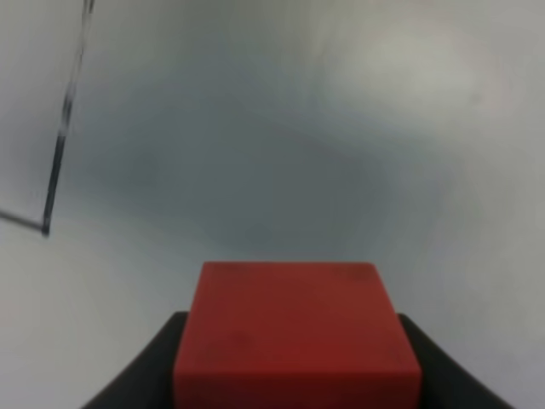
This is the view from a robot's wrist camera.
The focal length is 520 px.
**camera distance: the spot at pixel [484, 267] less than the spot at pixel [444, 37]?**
No.

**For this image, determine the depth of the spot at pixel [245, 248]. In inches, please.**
Looks like 6.8 in.

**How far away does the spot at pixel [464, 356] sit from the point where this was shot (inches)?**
Around 7.1 in.

